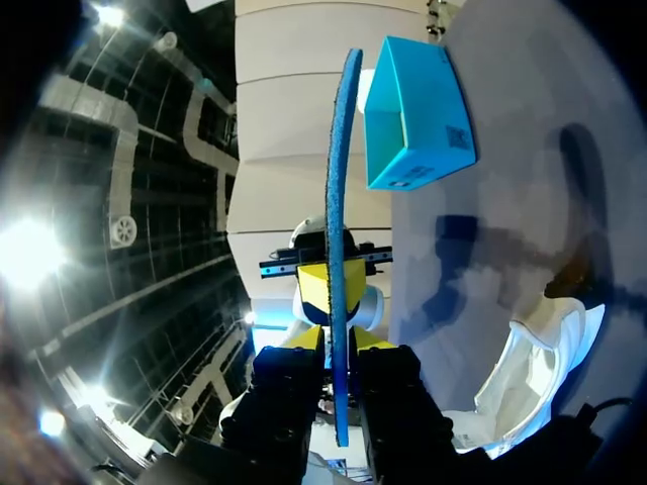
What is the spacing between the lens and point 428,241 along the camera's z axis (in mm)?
542

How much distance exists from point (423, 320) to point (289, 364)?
23.16 inches

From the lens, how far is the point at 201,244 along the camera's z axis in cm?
418.0

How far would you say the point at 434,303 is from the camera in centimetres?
50.4

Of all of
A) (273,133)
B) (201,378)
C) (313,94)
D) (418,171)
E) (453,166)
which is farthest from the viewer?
(201,378)

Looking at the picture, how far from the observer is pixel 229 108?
4303 mm

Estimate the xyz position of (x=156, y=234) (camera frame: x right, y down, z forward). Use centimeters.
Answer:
(-341.5, -25.6, 292.1)

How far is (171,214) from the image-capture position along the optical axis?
325.8 cm

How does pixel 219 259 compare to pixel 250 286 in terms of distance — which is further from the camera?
pixel 219 259

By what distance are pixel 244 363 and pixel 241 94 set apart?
6559mm

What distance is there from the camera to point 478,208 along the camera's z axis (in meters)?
0.315

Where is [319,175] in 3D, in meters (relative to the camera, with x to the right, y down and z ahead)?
(-0.151, -0.621, 1.730)

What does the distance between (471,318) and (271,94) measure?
81.64 inches

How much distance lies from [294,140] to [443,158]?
5.641 feet

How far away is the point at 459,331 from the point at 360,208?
138.5 centimetres

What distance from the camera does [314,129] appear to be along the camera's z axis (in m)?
1.674

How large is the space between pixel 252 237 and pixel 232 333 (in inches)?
182.74

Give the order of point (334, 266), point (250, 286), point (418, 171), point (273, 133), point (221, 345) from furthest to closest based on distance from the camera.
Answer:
point (221, 345)
point (250, 286)
point (273, 133)
point (418, 171)
point (334, 266)

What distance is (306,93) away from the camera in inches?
58.86

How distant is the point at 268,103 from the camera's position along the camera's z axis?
4.975 ft

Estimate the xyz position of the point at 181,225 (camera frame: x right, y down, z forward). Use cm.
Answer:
(-326.0, -47.4, 355.8)

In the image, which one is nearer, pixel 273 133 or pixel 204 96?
pixel 273 133

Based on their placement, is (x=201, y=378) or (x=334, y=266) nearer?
(x=334, y=266)
